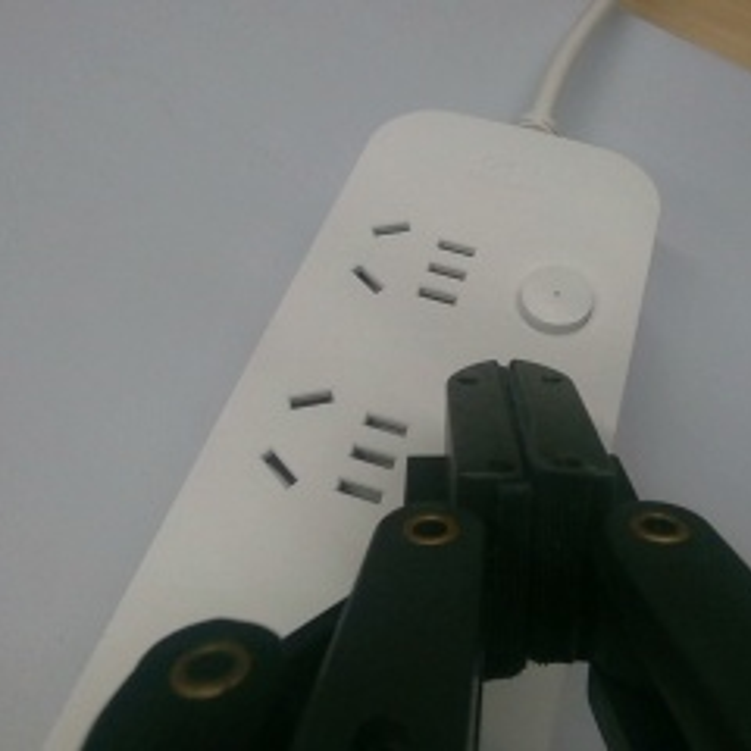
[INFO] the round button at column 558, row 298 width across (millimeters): 14
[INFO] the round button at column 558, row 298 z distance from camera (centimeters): 13.1
